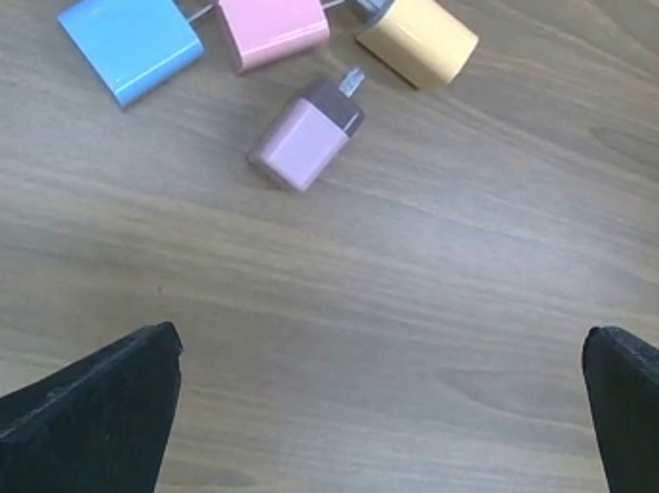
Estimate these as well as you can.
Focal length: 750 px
> Picture this frame reflected across its vertical center line. On which side of the light blue plug at (128,29), left or right, does the tan plug at (412,33) land?
left
> Sweeping across the picture rightward, which of the light blue plug at (128,29) or the tan plug at (412,33) gets touched last?
the tan plug
